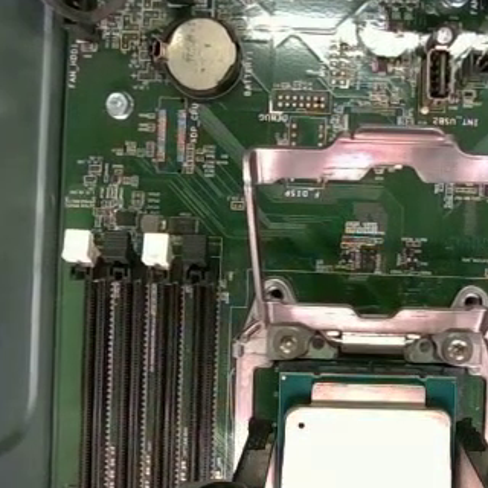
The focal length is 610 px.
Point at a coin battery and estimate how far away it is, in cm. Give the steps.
Position in the image: (203, 55)
Opposite edges: (175, 20), (226, 93)
Apparent size = √((226 - 175)² + (93 - 20)²) = 89 px
Actual size ≈ 2.5 cm
Distance from the camera = focal length · actual size / apparent size = 610 · 2.5 / 89 = 17.1 cm
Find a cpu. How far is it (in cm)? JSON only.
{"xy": [366, 485], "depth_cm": 14.7}
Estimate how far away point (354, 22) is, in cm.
17.3
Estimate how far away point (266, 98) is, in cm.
17.3
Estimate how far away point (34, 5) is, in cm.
15.9
